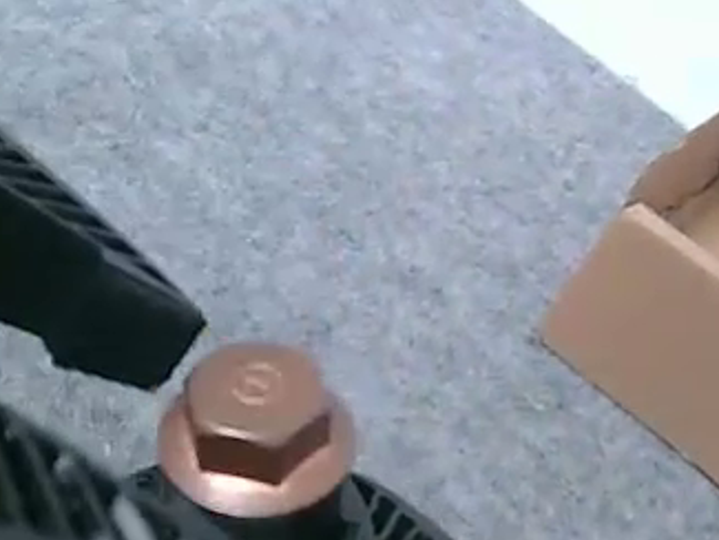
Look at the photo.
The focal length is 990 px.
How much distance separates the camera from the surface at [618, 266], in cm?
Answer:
Approx. 33 cm
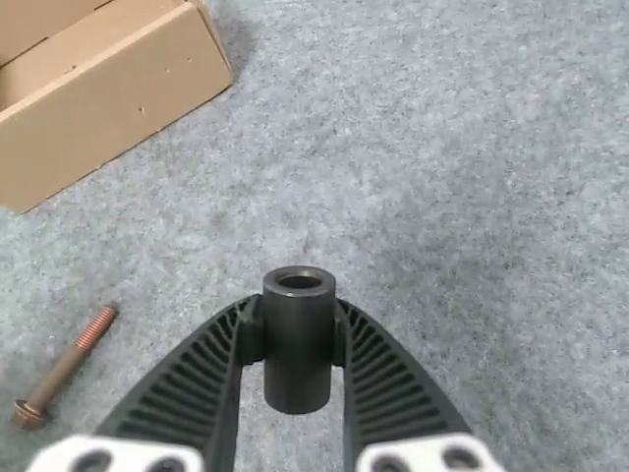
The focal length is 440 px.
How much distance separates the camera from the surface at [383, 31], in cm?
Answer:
Approx. 33 cm
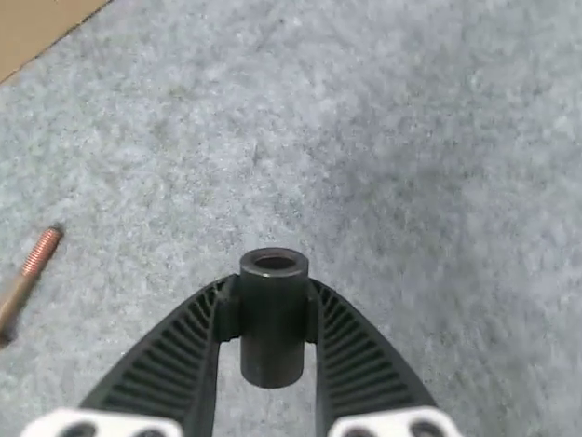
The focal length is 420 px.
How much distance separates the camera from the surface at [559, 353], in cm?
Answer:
Approx. 19 cm
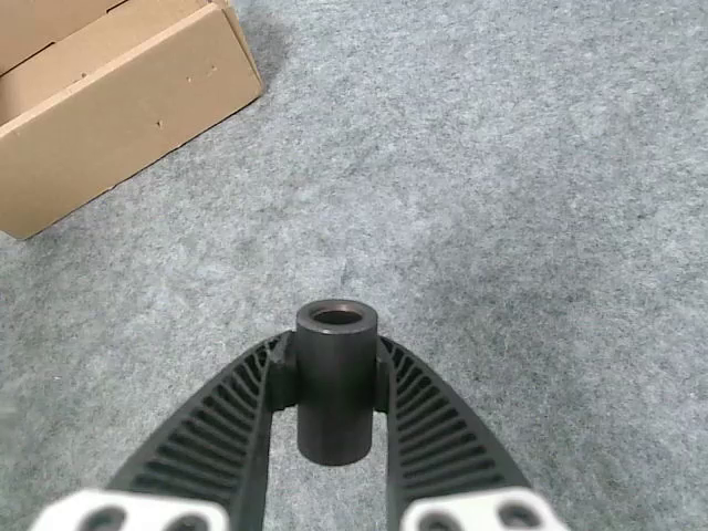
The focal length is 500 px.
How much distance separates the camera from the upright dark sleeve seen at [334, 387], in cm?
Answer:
Approx. 12 cm
